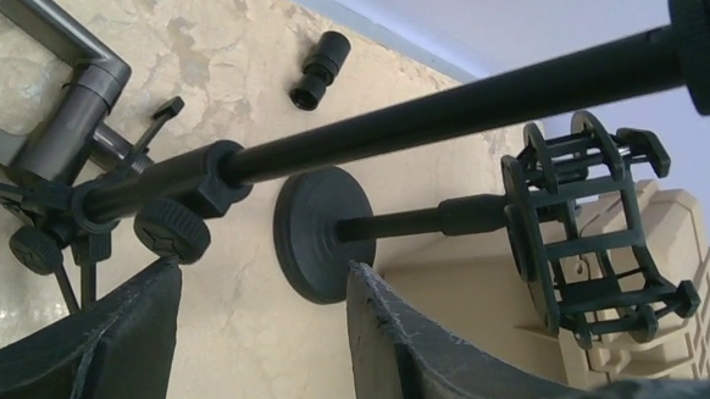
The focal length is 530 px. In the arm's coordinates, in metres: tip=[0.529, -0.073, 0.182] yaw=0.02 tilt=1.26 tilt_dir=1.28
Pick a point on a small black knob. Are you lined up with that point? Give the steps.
Small black knob: pixel (171, 230)
Spot straight below the gripper: (43, 302)
Offset right in the picture ≈ -0.023 m, after correcting for the viewing angle (in raw pixels, the point is right of the landing spot)
Offset up in the picture ≈ 0.010 m
Picture right, in the arm's axes = (cos(yaw), sin(yaw)) = (cos(0.02), sin(0.02)) = (1.000, 0.020)
Picture up, in the arm's axes = (-sin(yaw), cos(yaw)) = (-0.020, 1.000)
Move = offset right * picture right + offset up * picture up = -0.023 * (1.000, 0.020) + 0.010 * (-0.020, 1.000) = (-0.023, 0.010) m
Target = tip + move = (0.529, -0.073) + (-0.023, 0.010) = (0.506, -0.063) m
Length of the move = sqrt((-0.023)^2 + 0.010^2) = 0.025 m
Lined up (within 0.02 m)? 0.025 >= 0.02, so no
